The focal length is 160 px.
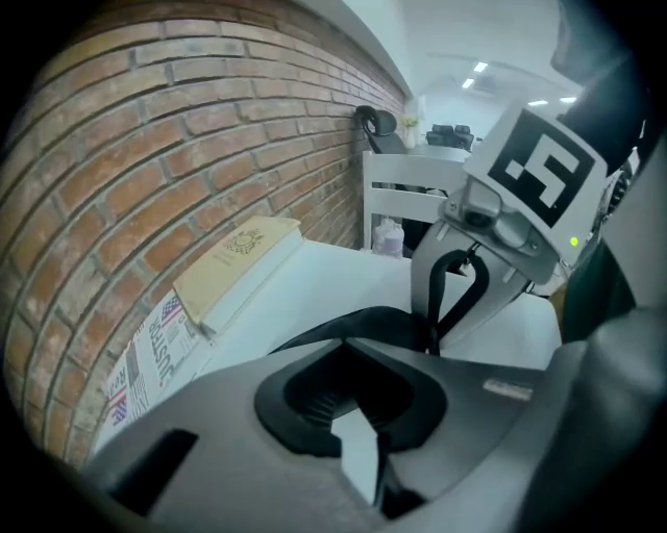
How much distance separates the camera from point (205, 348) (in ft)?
0.504

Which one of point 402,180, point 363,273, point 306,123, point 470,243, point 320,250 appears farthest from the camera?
point 402,180

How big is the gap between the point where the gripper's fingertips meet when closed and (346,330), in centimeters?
1.8

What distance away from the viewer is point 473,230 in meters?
0.097

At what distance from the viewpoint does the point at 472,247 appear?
10.3 cm

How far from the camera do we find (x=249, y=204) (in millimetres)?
331

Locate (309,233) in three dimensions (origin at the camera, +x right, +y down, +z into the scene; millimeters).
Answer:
(-104, -110, 556)

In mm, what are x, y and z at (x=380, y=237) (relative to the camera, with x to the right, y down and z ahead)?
(101, -62, 362)

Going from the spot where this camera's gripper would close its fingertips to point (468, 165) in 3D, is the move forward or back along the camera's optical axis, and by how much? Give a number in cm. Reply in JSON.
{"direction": "back", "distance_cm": 3.6}

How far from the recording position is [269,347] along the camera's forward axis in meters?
0.168

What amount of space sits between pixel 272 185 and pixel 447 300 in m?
0.448

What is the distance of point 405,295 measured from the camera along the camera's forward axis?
0.193 meters

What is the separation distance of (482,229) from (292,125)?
515 millimetres

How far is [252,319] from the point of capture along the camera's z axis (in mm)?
197

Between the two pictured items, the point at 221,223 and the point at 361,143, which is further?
the point at 361,143

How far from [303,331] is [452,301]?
0.624 ft

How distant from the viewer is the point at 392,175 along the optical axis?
495mm

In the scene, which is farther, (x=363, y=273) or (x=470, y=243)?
(x=363, y=273)

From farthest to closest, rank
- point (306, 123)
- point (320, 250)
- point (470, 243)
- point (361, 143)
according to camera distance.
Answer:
point (361, 143), point (306, 123), point (320, 250), point (470, 243)

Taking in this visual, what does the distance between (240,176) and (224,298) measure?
27.2 centimetres

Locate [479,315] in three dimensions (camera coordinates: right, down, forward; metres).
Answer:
(0.115, 0.042, 0.099)

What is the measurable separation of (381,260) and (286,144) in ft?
1.344

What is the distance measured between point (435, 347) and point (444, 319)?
27mm

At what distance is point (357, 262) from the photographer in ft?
0.802

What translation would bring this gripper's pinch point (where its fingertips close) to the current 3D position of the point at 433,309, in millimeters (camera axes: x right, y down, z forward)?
(79, -12, 18)

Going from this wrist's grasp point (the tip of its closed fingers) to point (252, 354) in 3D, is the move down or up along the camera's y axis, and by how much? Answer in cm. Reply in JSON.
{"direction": "down", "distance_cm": 5.7}

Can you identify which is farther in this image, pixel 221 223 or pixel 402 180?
pixel 402 180
